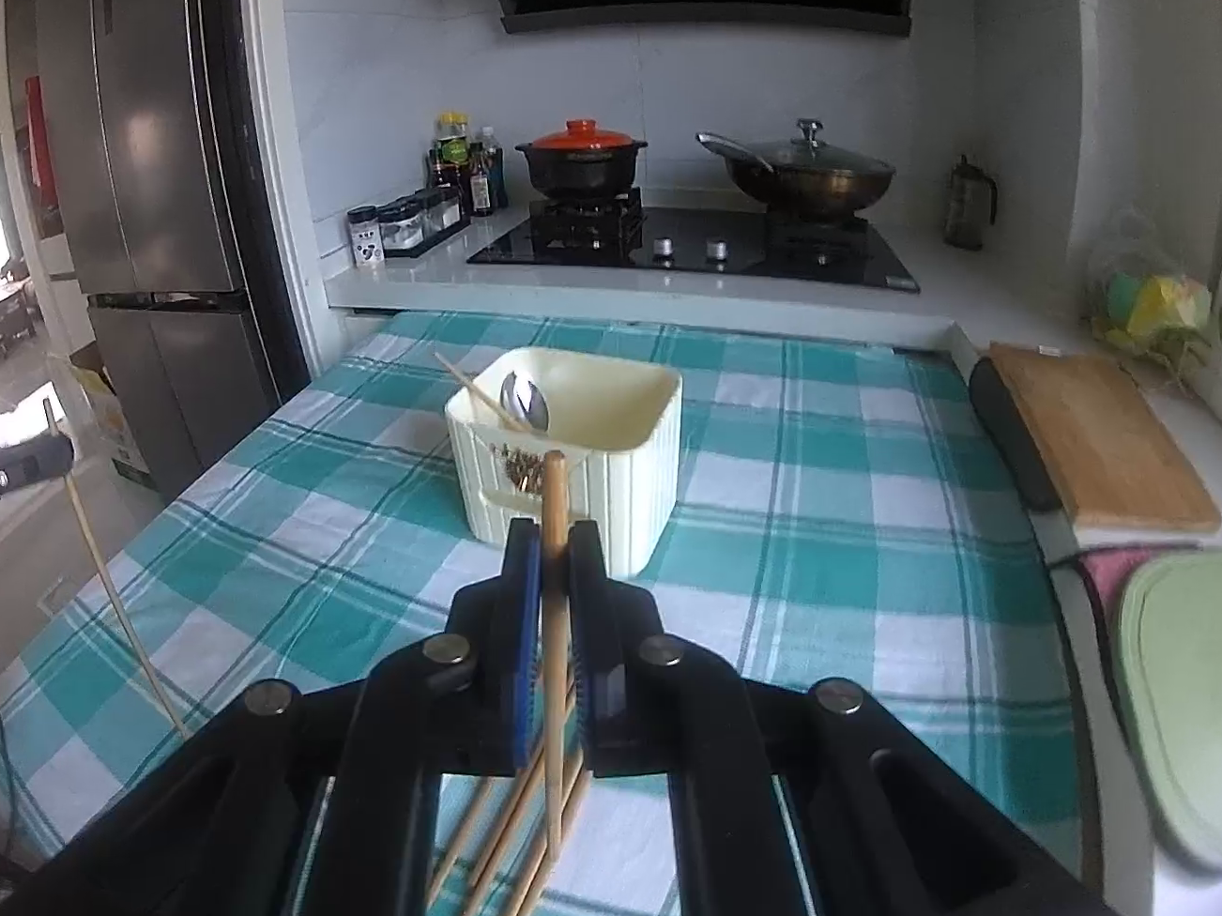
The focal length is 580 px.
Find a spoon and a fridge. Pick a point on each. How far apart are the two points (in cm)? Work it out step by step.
Spoon: at (521, 395), depth: about 50.5 cm
Fridge: at (156, 171), depth: about 92.7 cm
Difference across the image: about 90.0 cm
Depth difference = 92.7 - 50.5 = 42.2 cm
Total distance = sqrt(difference across the image^2 + depth difference^2) = sqrt(90.0^2 + 42.2^2) = 99.4 cm
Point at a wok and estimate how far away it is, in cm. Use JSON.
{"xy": [823, 183], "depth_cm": 80.5}
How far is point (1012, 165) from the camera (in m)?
0.77
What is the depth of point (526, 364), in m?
0.51
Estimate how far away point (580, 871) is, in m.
0.23
